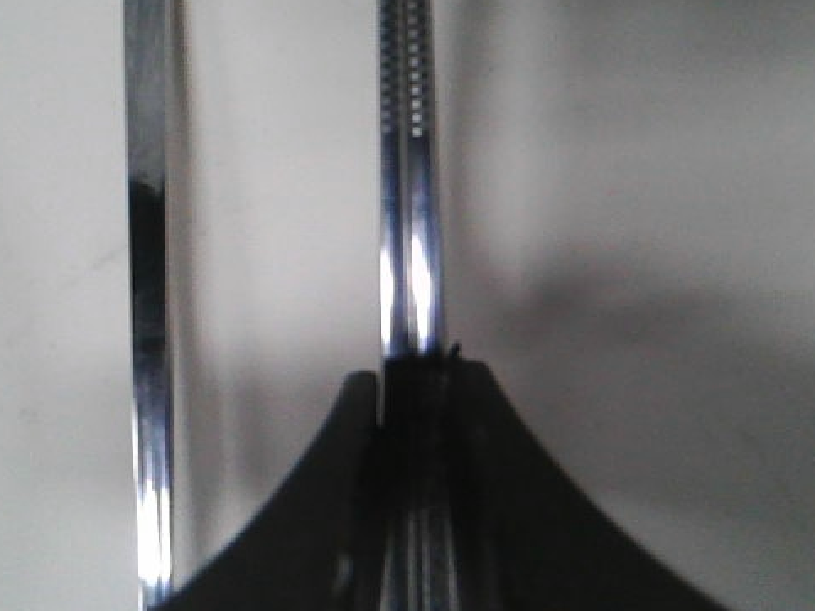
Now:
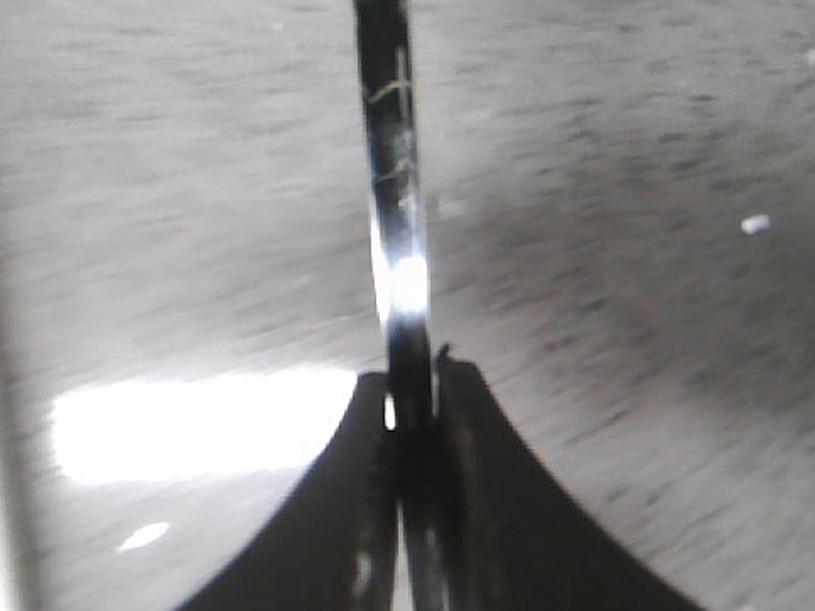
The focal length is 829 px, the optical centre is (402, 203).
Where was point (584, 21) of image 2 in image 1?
out of view
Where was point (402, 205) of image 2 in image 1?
moved
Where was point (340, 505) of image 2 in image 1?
on the gripper
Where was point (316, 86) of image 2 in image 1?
out of view
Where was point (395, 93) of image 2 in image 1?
moved
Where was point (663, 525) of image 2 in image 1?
out of view
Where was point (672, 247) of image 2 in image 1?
out of view
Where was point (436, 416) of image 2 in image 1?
on the gripper
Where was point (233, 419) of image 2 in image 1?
out of view
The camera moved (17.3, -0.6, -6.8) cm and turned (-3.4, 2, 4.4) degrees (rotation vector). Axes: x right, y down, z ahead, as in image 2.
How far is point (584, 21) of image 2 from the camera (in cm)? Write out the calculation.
Match in image 1: out of view, so can't triangulate
Depth by eye: about 18.7 cm
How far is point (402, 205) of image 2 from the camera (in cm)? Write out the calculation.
Match in image 1: it moved, so can't triangulate
Depth by eye: about 11.8 cm
